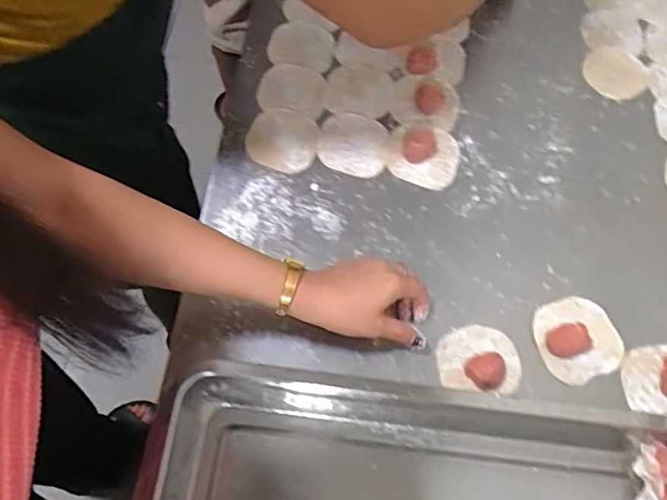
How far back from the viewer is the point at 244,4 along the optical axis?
3.846 ft

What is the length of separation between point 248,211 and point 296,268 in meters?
0.15

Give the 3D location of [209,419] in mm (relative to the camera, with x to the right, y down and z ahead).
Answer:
(-112, 152, 521)

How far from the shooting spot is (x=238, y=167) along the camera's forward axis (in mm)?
647

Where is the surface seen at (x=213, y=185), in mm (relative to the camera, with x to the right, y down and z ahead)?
(-132, -72, 638)

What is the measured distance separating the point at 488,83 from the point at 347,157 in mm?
209

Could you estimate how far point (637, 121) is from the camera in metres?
0.69

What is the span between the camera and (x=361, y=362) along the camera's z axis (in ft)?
1.84

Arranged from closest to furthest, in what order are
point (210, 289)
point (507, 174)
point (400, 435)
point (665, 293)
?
point (210, 289) < point (400, 435) < point (665, 293) < point (507, 174)

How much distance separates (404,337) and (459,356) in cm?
6.5

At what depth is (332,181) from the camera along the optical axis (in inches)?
25.26

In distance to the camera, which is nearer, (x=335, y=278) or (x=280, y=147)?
(x=335, y=278)

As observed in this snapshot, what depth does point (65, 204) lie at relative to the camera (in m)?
0.42

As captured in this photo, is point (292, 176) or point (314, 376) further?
point (292, 176)

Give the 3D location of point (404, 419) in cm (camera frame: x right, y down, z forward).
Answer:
(6.5, 15.5, 53.1)

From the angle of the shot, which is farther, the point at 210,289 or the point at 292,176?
the point at 292,176

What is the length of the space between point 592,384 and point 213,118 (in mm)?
1493

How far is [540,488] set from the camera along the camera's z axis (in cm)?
51.2

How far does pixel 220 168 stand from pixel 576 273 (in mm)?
397

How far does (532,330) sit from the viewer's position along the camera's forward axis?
1.885 feet

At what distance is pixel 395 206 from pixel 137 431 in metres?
0.87

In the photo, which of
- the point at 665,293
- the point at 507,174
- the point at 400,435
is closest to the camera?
the point at 400,435

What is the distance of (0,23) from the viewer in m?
0.46
